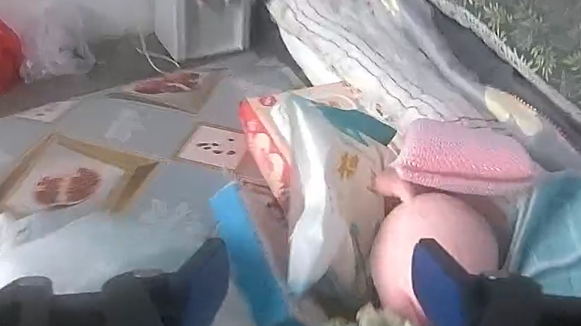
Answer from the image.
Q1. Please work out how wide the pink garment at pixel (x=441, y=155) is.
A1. 4.1 centimeters.

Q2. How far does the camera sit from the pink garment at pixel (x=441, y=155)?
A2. 30.6 centimeters.

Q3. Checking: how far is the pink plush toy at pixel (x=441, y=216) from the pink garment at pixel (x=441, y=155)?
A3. 3.7 centimeters.

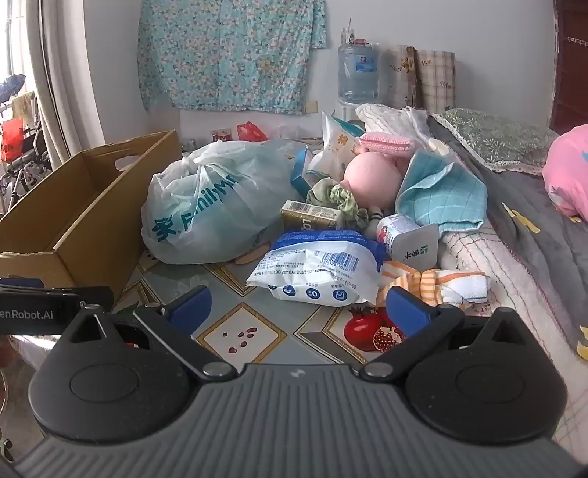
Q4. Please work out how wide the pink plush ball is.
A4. 8.4 centimeters.

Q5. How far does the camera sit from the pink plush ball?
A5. 37.1 centimeters.

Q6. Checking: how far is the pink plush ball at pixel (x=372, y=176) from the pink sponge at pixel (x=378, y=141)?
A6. 5.9 centimeters.

